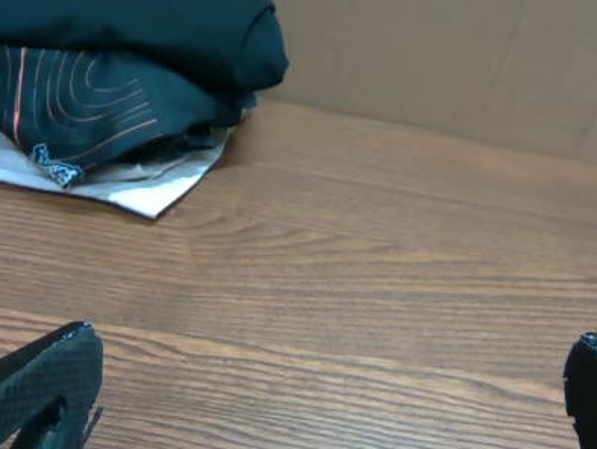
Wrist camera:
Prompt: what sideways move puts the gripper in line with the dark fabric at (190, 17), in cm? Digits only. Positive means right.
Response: -11.4

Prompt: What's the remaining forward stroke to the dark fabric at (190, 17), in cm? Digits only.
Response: 32.2

